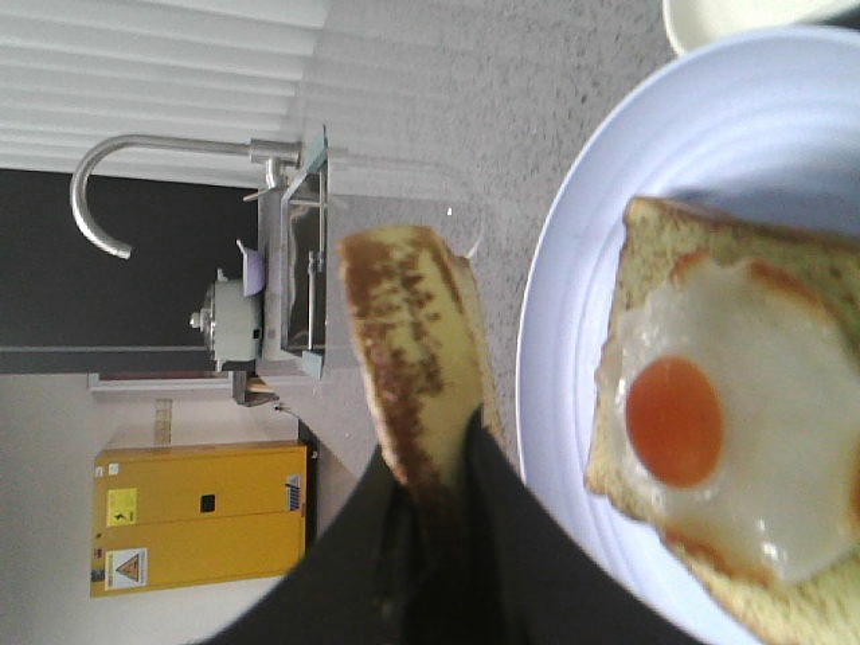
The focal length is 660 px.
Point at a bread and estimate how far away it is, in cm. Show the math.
Pixel: (417, 321)
Edges: (397, 226), (458, 538)
Size in the image = √((458 − 397)² + (538 − 226)²) = 318 px
Actual size ≈ 4.8 cm
Depth = focal length × actual size / size in the image = 660 × 4.8 / 318 = 10.0 cm
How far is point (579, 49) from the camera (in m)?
0.321
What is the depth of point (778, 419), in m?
0.164
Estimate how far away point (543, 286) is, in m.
0.294
